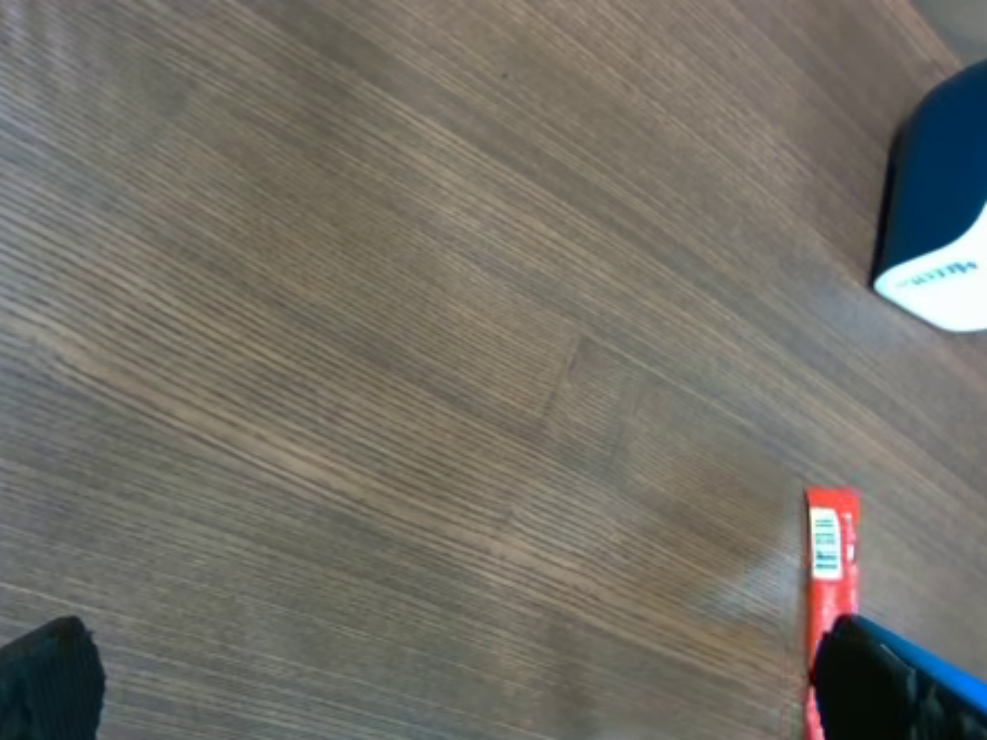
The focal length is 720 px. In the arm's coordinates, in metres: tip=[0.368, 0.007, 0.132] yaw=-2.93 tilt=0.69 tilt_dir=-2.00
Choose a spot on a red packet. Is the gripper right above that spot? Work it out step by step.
Red packet: at (832, 503)
Spot straight below the gripper: (251, 541)
Error right in the picture: about 0.277 m
Error up in the picture: about 0.007 m
Picture right, in the arm's axes = (cos(yaw), sin(yaw)) = (cos(-2.93), sin(-2.93)) = (-0.978, -0.210)
Picture up, in the arm's axes = (-sin(yaw), cos(yaw)) = (0.210, -0.978)
Move = error right * picture right + error up * picture up = 0.277 * (-0.978, -0.210) + 0.007 * (0.210, -0.978) = (-0.269, -0.065) m
New position = tip + move = (0.368, 0.007) + (-0.269, -0.065) = (0.099, -0.058) m
Length of the move = sqrt((-0.269)^2 + (-0.065)^2) = 0.277 m
Lined up (within 0.02 m)? 0.277 >= 0.02, so no
